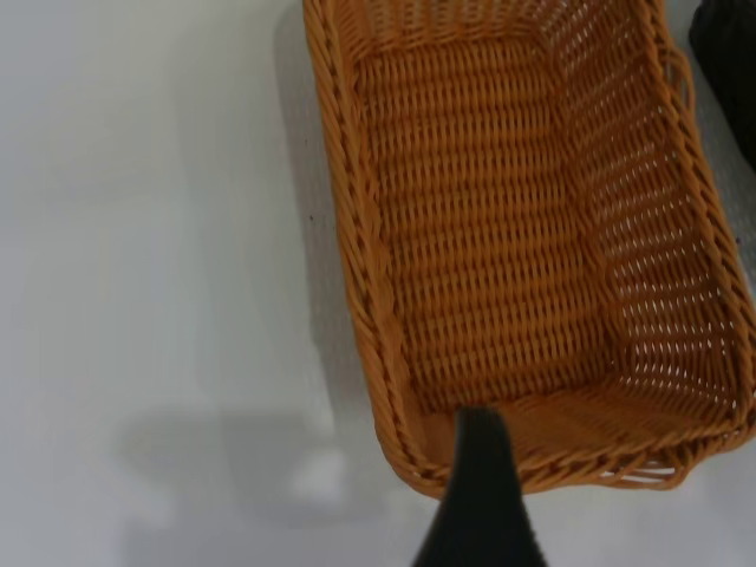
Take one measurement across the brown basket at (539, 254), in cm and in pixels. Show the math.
Physical size: about 19.3 cm
Edge pixels: (344, 265), (720, 208)
Apparent size = sqrt((720 - 344)^2 + (265 - 208)^2) = 380 px
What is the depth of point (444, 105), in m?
0.440
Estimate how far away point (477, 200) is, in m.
0.430
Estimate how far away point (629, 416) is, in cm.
37.4
